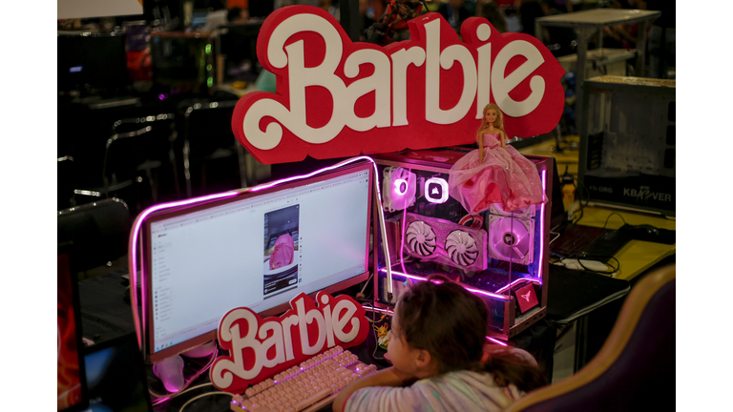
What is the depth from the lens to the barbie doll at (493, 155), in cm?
149.2
